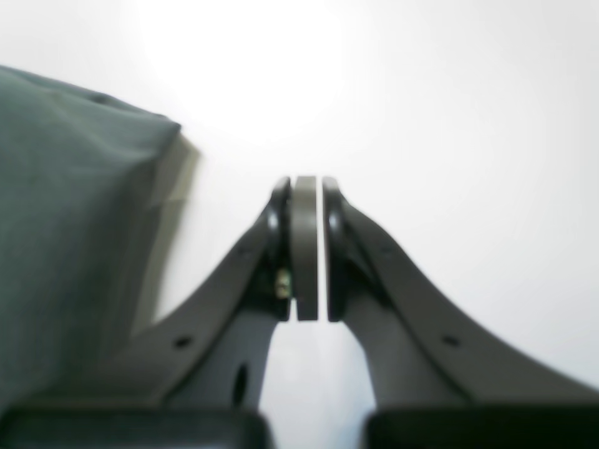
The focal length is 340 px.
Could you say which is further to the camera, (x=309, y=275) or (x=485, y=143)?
(x=485, y=143)

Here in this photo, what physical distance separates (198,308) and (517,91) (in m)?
0.215

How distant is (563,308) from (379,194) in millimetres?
145

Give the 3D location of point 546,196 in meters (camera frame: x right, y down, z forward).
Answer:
(0.152, -0.017, 0.204)

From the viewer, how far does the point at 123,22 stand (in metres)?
0.185

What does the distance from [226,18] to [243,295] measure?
0.565ft

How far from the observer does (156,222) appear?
0.200 metres

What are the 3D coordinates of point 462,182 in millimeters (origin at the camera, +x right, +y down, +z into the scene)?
(98, -25, 201)

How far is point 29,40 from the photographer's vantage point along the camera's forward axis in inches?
7.24

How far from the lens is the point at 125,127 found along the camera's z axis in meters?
0.169

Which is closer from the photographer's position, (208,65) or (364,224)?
(364,224)

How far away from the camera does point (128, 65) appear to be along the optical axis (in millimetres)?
187

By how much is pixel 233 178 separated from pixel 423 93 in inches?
4.68

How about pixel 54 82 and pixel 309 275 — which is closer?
pixel 309 275

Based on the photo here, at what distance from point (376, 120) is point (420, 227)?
69mm

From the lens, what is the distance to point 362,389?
22.2 cm

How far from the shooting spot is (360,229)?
0.092 meters

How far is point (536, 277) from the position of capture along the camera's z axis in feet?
0.695

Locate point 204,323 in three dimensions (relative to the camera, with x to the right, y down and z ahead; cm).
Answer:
(-1.7, 1.8, 6.3)

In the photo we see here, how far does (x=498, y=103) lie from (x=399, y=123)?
2.37 inches

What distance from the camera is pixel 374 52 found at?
18.9 cm
